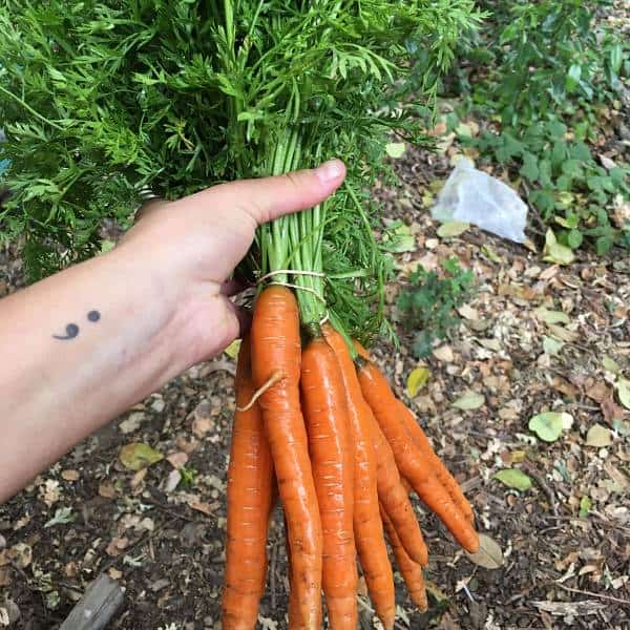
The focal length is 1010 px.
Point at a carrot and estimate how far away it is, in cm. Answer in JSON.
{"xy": [331, 479], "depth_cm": 52.1}
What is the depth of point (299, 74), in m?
0.451
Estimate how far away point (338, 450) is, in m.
0.519
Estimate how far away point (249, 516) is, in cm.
53.2
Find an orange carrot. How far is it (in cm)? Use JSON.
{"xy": [365, 491], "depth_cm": 53.7}
